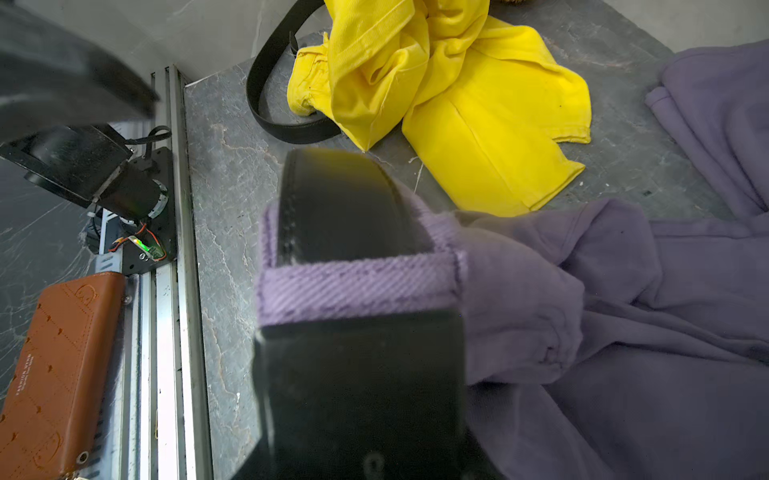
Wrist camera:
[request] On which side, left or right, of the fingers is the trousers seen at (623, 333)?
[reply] right
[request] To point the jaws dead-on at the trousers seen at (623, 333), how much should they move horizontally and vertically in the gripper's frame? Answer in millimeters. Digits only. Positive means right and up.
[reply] (213, -79)
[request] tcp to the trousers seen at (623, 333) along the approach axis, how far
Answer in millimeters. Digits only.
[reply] 110
